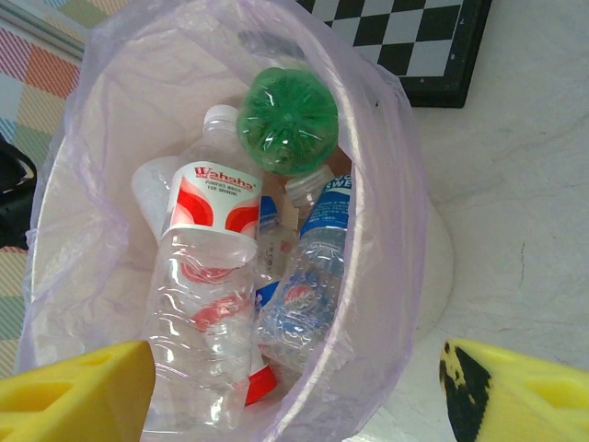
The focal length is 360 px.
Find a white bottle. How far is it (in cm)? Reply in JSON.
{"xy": [217, 166], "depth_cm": 23.1}
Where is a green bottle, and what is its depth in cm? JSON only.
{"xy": [287, 122], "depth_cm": 20.3}
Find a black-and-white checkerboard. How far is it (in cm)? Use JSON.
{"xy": [424, 40], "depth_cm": 39.9}
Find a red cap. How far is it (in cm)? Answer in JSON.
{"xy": [262, 381], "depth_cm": 26.7}
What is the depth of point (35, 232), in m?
0.28
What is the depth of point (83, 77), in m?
0.25
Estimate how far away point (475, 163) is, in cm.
38.7
